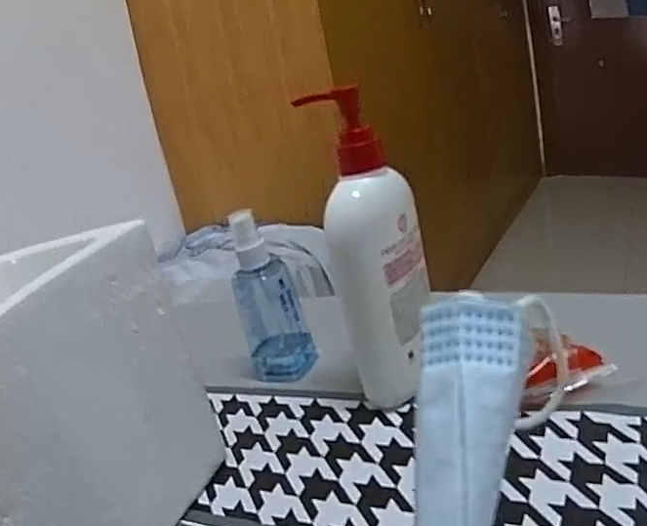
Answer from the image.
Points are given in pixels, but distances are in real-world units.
Pixel <135, 93> from pixel <390, 85>, distance?
2.4 ft
the depth at pixel <390, 85>?
5.6 ft
How far is pixel <597, 8> from where the picture was taken?
10.4 ft
